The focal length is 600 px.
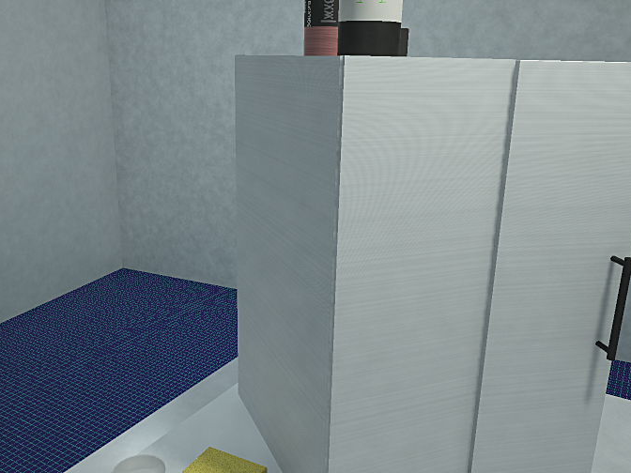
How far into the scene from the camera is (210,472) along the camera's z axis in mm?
946

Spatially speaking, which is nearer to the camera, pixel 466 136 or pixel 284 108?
pixel 466 136

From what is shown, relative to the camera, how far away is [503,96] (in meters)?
0.762

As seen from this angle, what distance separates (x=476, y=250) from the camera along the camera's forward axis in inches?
31.99

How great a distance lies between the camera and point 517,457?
0.926 metres

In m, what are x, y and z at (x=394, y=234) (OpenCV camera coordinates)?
(0.099, -0.003, 0.753)

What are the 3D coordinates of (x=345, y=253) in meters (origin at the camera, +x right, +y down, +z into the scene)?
(0.036, 0.021, 0.732)

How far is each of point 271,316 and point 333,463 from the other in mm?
256

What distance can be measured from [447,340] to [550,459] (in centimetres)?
29.2

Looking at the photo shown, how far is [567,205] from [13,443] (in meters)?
2.341

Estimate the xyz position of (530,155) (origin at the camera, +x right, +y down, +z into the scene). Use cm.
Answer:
(27.9, -10.5, 78.5)

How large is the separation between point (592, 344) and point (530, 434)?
6.43 inches

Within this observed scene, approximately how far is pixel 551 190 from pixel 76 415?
2.354 metres

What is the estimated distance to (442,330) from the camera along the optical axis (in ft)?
2.716

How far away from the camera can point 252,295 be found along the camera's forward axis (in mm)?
1065

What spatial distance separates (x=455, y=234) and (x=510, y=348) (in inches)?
7.99

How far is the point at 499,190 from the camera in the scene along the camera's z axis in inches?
31.51

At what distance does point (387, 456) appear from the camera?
0.851 meters

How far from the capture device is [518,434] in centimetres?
91.4

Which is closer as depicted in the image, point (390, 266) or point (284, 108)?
point (390, 266)
